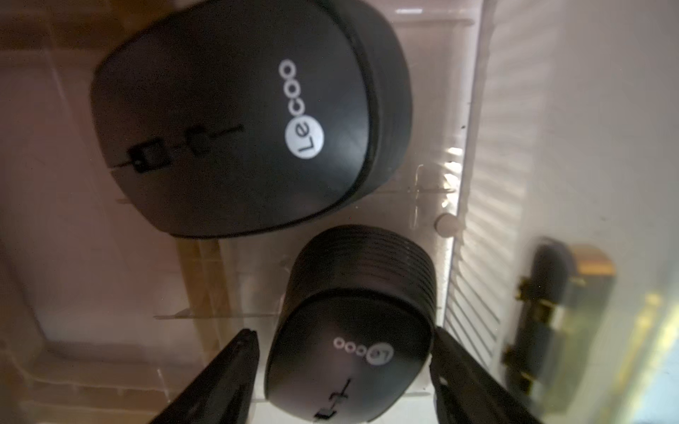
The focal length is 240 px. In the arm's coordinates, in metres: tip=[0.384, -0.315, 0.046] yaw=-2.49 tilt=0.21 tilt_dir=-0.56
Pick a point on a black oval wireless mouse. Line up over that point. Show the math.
Black oval wireless mouse: at (284, 83)
Spot straight below the gripper: (340, 342)
Offset right in the image ≈ -0.012 m
Offset up in the image ≈ 0.086 m
Image right, in the arm's axes = (cos(yaw), sin(yaw)) = (cos(-2.49), sin(-2.49)) = (-0.795, -0.606)
Image up, in the arm's axes = (-sin(yaw), cos(yaw)) = (0.606, -0.795)
Move = offset right × image right + offset up × image up = -0.012 × (-0.795, -0.606) + 0.086 × (0.606, -0.795) = (0.062, -0.061) m
New position = tip + move = (0.384, -0.315) + (0.062, -0.061) = (0.446, -0.376) m
Length of the move = √(0.062² + (-0.061)²) = 0.087 m
Lined up already (within 0.02 m)? 0.087 ≥ 0.02, so no
